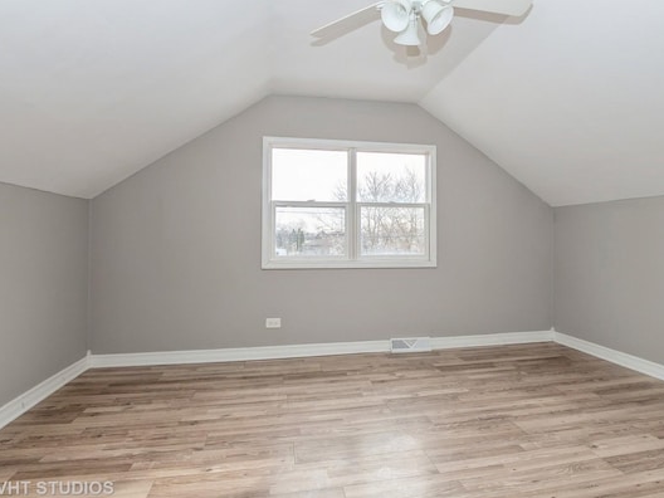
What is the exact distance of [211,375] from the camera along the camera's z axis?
10.8 feet

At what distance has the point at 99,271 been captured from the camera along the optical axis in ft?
11.4

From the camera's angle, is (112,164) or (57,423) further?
(112,164)

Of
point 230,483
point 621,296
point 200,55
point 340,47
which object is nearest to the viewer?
point 230,483

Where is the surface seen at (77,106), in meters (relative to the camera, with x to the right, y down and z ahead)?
(-1.44, -0.81, 2.11)

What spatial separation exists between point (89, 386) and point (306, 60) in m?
3.18

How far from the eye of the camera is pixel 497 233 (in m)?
4.12

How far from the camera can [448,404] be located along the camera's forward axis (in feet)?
8.80

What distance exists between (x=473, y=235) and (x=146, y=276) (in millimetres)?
3397

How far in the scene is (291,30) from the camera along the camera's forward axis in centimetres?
258

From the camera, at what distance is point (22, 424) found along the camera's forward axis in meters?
2.41

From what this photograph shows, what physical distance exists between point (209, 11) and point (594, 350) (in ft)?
14.5

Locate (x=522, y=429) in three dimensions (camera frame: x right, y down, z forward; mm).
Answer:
(1196, 1130, 2314)

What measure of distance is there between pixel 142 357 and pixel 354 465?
248cm

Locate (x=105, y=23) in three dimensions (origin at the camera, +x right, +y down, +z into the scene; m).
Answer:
(-1.02, -1.02, 1.68)

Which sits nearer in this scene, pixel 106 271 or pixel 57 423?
pixel 57 423

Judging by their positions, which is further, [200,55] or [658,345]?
[658,345]

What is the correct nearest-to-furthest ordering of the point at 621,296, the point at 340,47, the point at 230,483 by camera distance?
the point at 230,483 < the point at 340,47 < the point at 621,296

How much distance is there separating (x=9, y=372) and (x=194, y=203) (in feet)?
6.12

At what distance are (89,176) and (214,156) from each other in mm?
1063

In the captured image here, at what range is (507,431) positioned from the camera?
2288 mm

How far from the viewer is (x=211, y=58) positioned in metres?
2.45

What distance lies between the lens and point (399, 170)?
4042 mm
